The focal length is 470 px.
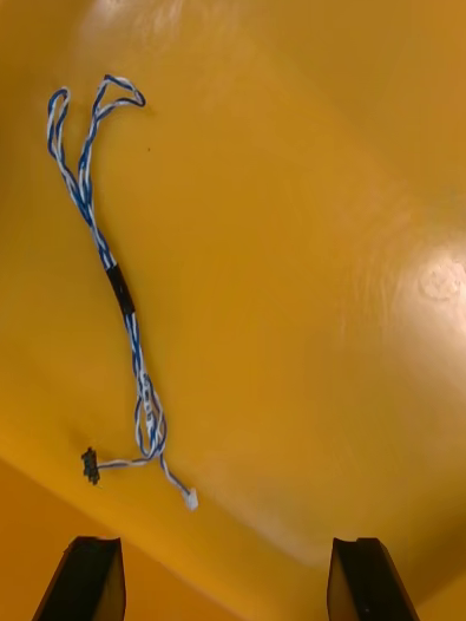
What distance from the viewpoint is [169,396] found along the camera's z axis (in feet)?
0.630

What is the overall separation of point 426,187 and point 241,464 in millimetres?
134

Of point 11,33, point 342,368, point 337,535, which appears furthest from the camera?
point 337,535

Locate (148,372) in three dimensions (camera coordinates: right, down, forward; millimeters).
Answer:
(-35, 25, 189)

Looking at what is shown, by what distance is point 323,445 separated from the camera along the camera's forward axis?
0.656ft

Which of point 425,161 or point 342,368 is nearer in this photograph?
point 425,161

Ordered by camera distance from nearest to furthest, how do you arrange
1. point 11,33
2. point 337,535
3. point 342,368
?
point 11,33 < point 342,368 < point 337,535

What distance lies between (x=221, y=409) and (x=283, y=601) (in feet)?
0.373

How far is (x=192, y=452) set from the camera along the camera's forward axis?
0.200 m

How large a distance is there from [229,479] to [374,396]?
0.073m

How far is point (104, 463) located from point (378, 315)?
0.131 metres

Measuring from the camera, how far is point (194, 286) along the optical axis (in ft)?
0.586

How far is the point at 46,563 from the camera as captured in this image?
0.596 feet

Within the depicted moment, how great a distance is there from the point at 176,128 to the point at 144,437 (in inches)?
4.87

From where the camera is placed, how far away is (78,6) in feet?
0.496

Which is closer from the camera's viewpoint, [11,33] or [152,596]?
[11,33]

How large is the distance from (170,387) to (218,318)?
0.036 metres

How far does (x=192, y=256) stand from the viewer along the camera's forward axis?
17.5 cm

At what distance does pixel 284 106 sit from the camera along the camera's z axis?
6.32 inches

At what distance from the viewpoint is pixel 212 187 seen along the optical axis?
16.8cm

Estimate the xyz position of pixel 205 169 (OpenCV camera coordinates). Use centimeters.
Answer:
(-1.0, -5.0, 16.6)

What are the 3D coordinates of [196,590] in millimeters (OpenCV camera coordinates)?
(-18, 138, 223)

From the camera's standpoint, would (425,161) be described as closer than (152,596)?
Yes
